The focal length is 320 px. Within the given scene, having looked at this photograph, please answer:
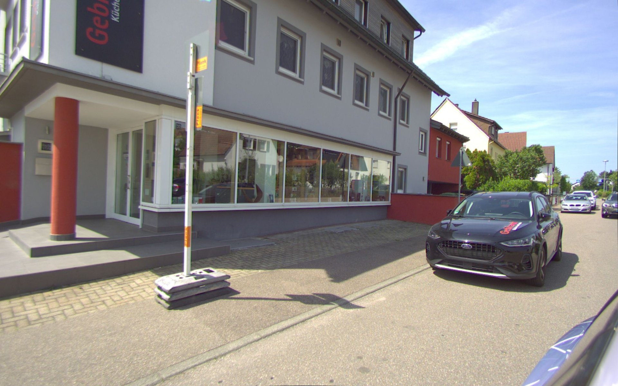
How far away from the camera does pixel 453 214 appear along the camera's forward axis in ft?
21.3

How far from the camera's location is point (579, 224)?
15.1 m

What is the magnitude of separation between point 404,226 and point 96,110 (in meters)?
9.58

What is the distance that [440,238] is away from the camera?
565 centimetres

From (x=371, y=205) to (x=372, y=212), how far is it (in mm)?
309

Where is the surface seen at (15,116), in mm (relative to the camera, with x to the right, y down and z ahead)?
(-7260, -1762, 8025)

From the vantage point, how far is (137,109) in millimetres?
6097

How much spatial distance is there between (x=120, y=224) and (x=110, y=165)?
195 centimetres

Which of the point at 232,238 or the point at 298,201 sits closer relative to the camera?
the point at 232,238

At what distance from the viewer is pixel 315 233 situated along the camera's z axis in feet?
29.8

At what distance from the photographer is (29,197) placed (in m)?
7.20

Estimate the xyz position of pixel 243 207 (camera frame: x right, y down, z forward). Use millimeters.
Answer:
(-1504, 428, 7786)

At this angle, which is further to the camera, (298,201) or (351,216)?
(351,216)

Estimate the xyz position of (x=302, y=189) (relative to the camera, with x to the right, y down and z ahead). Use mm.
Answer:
(-94, 21, 11507)

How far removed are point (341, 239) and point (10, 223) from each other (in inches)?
303

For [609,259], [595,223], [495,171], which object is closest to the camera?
[609,259]

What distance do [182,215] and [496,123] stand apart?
124 feet

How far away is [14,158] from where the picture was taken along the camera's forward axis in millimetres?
7163

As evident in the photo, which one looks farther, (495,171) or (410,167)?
(495,171)

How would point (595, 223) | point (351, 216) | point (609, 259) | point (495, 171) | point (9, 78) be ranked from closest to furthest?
point (9, 78) → point (609, 259) → point (351, 216) → point (595, 223) → point (495, 171)

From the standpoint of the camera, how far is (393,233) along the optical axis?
989 centimetres

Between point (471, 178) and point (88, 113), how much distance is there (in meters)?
27.4

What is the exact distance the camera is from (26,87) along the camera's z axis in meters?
5.52
